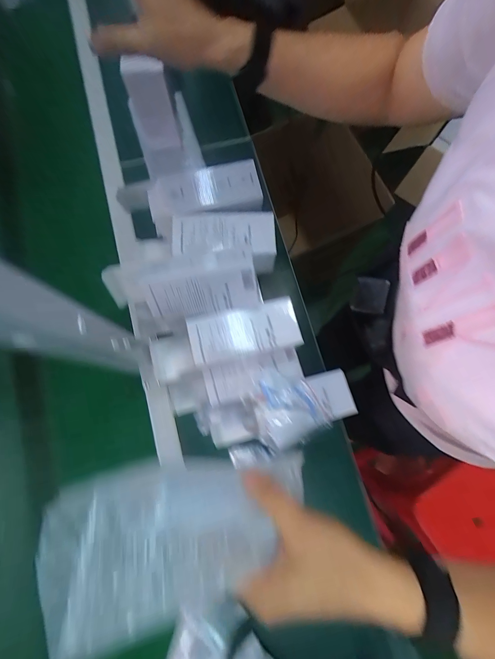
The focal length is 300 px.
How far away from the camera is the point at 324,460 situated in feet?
2.673

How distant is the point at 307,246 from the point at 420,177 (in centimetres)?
57.3

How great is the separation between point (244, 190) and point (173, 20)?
21.4cm

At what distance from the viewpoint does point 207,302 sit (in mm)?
435

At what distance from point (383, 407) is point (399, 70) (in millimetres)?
579

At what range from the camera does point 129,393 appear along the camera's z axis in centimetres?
58.5

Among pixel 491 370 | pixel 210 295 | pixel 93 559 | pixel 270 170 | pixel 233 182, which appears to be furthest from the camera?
pixel 270 170

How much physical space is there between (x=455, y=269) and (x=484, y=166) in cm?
6.5

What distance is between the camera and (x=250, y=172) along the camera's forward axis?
19.09 inches

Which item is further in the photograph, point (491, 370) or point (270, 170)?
point (270, 170)

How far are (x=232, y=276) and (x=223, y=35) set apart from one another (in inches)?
9.82

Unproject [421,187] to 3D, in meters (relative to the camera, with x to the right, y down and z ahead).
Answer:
(0.683, -0.558, 1.170)

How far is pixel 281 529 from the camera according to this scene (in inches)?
8.69

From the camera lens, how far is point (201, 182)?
18.97 inches

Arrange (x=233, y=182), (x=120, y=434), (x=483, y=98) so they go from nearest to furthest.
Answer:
(x=483, y=98) → (x=233, y=182) → (x=120, y=434)

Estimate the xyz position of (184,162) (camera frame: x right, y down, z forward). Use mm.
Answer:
(-144, -384, 684)

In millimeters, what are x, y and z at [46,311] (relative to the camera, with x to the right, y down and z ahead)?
(-657, -59, 972)

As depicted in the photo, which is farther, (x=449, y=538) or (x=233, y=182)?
(x=449, y=538)

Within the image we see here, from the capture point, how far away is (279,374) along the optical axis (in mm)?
498

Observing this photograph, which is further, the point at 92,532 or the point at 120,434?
the point at 120,434

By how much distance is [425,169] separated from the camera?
1153 mm

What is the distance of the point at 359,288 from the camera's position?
449 millimetres

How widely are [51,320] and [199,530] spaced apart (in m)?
1.028
